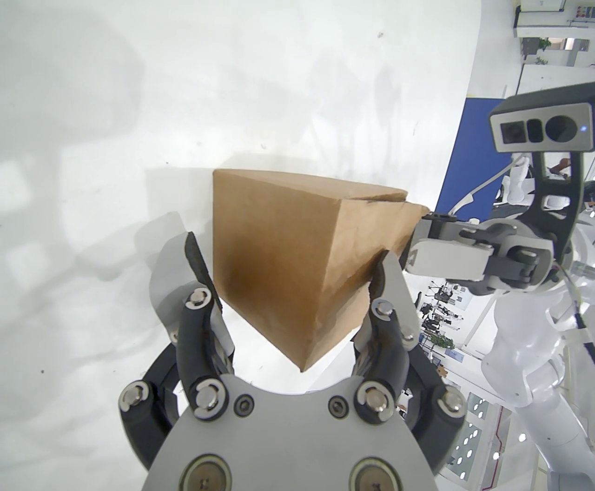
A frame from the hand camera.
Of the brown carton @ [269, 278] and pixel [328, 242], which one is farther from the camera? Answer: The brown carton @ [269, 278]
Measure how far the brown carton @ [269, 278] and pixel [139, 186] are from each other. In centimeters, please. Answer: 7.2 centimeters
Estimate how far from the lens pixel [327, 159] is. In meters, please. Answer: 0.188 meters
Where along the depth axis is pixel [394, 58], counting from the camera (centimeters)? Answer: 20.7 centimeters
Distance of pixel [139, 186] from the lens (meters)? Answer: 0.097 meters
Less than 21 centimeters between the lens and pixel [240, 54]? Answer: Yes
